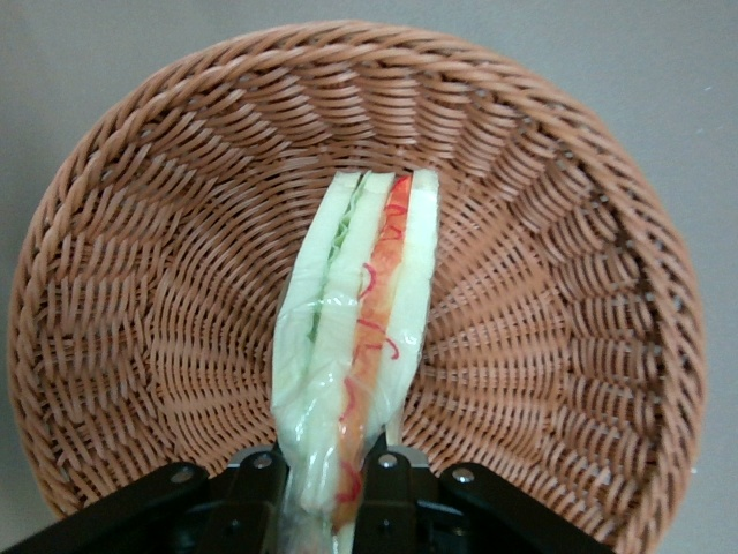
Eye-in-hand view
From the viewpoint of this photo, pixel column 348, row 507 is 0.118 m away.
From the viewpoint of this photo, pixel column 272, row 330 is 0.233 m away.
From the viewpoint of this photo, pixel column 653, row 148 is 0.216 m away.
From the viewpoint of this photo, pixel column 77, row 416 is 0.212 m away.
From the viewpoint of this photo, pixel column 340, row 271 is 0.154 m away.
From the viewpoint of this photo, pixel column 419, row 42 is 0.165 m away.
